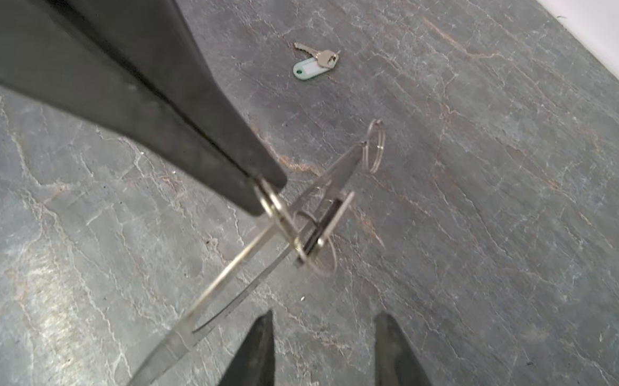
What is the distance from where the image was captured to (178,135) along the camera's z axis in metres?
0.076

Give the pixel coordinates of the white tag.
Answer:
[311,65]

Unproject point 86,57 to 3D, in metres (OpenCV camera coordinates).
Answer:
(-0.041, -0.024, 0.064)

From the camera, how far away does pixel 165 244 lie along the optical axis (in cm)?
30.0

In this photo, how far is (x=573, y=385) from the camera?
11.97 inches

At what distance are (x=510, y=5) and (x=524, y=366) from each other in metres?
0.423

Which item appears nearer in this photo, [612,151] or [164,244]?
[164,244]

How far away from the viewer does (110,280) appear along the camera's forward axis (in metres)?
0.288

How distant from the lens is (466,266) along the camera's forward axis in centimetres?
32.6

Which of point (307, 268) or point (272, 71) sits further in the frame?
point (272, 71)

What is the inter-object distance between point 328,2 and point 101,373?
403 mm

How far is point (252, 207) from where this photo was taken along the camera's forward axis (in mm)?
90

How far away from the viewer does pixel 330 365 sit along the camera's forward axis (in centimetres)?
28.7

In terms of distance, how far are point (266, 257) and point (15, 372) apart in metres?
0.176

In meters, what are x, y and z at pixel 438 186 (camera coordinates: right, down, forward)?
(0.127, -0.008, 0.348)

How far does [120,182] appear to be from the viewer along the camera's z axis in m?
0.313

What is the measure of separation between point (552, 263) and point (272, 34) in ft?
1.174

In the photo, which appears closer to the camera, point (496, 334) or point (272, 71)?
point (496, 334)
